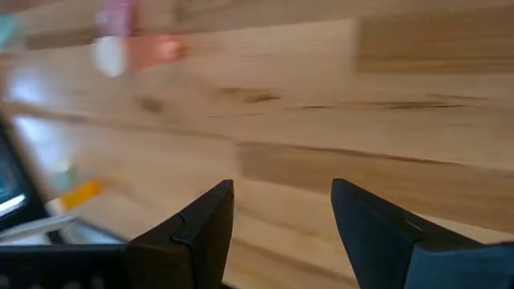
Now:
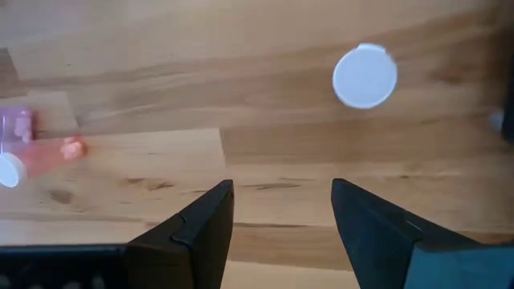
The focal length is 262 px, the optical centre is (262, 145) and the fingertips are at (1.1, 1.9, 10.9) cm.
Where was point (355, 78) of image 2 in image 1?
out of view
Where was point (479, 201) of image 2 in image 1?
out of view
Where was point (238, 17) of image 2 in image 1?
out of view
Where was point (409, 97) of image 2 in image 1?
out of view
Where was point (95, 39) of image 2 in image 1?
out of view
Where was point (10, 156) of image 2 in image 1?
[115, 38]
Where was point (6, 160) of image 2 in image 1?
[110, 43]
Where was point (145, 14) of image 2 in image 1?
out of view
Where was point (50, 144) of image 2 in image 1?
[145, 42]
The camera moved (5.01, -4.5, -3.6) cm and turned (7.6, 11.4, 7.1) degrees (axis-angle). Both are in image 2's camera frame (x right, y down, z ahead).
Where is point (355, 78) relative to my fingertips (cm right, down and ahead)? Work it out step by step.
Same point in image 1: out of view, so can't triangulate
Depth by eye ≈ 10.8 cm
Right of the camera = (x - centre x) * depth / focal length = (355 - 262) * 10.8 / 262 = 3.8 cm
Down from the camera = (y - centre y) * depth / focal length = (78 - 145) * 10.8 / 262 = -2.8 cm
Offset = (right, down, depth) - fingertips = (3.8, -2.8, 10.8) - (1.1, 1.9, 10.9) = (2.7, -4.7, -0.1) cm
Would the fingertips close on that exact spot? no
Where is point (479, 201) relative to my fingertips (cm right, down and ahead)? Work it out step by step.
Same point in image 1: out of view, so can't triangulate
Depth by eye ≈ 18.0 cm
Right of the camera ≈ 15.1 cm
Down from the camera ≈ 3.9 cm
Offset = (right, down, depth) - fingertips = (15.1, 3.9, 18.0) - (1.1, 1.9, 10.9) = (14.0, 2.0, 7.1) cm
Would the fingertips close on that exact spot? no
